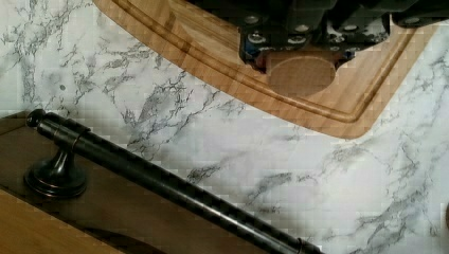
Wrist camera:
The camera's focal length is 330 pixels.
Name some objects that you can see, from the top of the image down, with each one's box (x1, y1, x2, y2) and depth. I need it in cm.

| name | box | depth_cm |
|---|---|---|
| wooden cutting board | [94, 0, 437, 139] | 29.8 |
| dark metal bar handle | [26, 109, 321, 254] | 27.3 |

